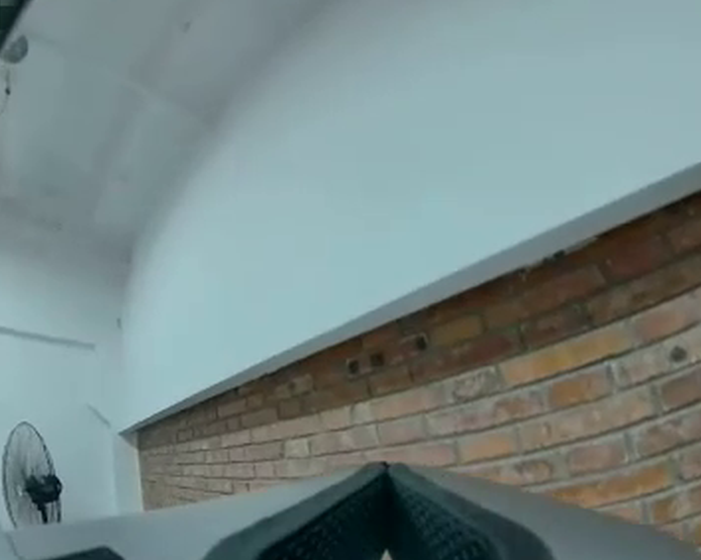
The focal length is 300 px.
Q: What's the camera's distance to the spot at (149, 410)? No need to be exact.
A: 130cm or so.
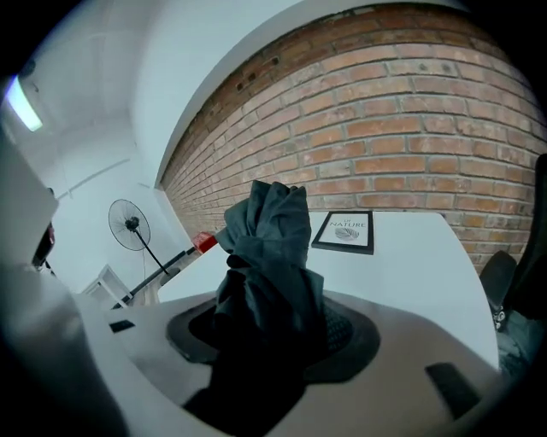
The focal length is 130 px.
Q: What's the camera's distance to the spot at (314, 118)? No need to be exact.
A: 34cm or so.
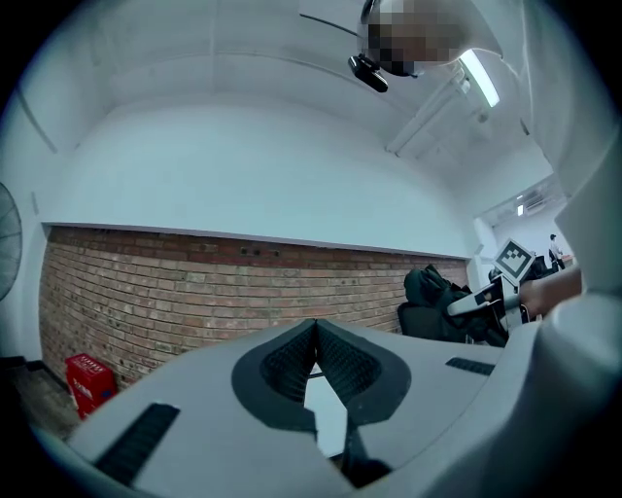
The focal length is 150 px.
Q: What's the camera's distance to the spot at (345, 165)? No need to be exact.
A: 112cm or so.
